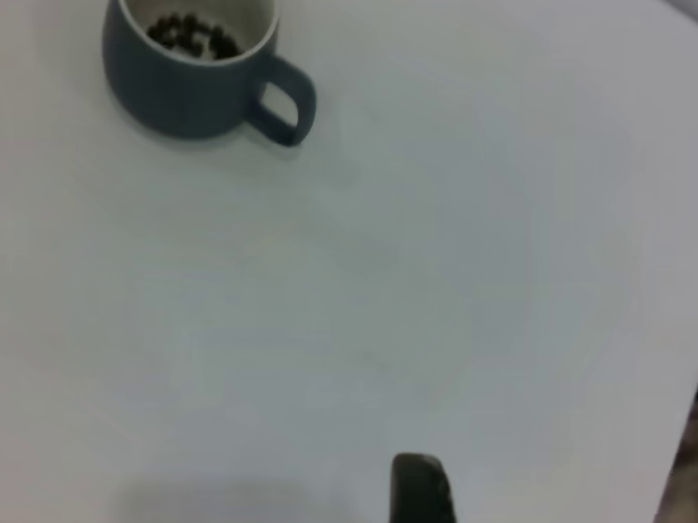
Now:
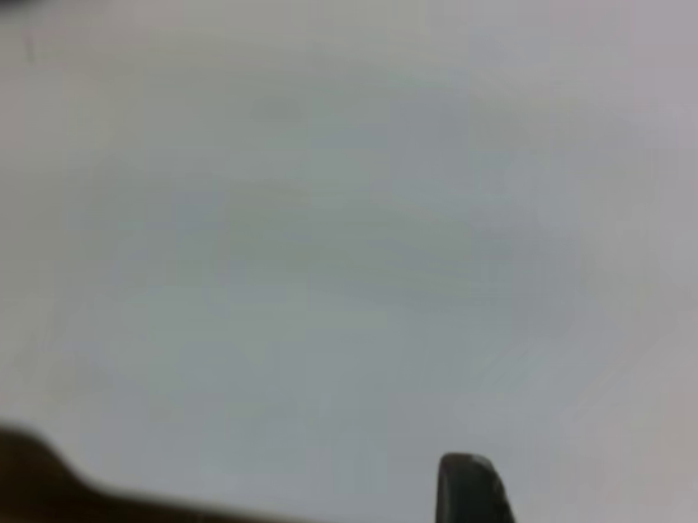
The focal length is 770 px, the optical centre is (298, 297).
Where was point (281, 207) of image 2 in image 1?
[156, 330]
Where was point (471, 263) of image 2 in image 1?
[335, 465]
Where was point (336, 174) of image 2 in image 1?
[232, 313]
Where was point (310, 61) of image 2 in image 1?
[252, 170]
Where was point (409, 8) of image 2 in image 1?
[378, 150]
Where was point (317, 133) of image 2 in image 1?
[229, 257]
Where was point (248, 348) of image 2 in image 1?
[55, 488]
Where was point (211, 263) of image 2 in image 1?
[51, 371]
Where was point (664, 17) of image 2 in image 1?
[624, 261]
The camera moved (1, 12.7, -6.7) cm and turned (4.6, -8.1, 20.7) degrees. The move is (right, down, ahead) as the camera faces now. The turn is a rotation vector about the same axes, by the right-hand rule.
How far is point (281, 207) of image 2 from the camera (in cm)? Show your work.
In image 1: (156, 330)
Lens distortion: small
Corrected for the turn = (156, 330) rotated by (-4.6, 8.1, -20.7) degrees = (295, 419)
Shift in y = 419 - 207 = 212 px
Pixels from centre = 419 - 297 = 122 px
Depth = (focal length * move down - pixels from centre * move ahead) / shift = (770 * 12.7 - 122 * (-6.7)) / 212 = (9779 - (-817.4)) / 212 = 10596.4 / 212 = 50.0 cm
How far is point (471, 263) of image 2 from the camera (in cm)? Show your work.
In image 1: (335, 465)
Lens distortion: small
Corrected for the turn = (335, 465) rotated by (-4.6, 8.1, -20.7) degrees = (517, 489)
Shift in y = 489 - 263 = 226 px
Pixels from centre = 489 - 297 = 192 px
Depth = (focal length * move down - pixels from centre * move ahead) / shift = (770 * 12.7 - 192 * (-6.7)) / 226 = (9779 - (-1286.4)) / 226 = 11065.4 / 226 = 49.0 cm
